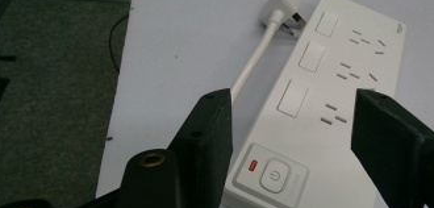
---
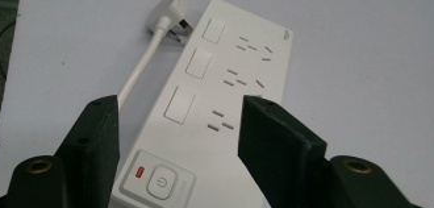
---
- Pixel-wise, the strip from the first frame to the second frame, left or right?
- left
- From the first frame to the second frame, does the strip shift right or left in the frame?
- left
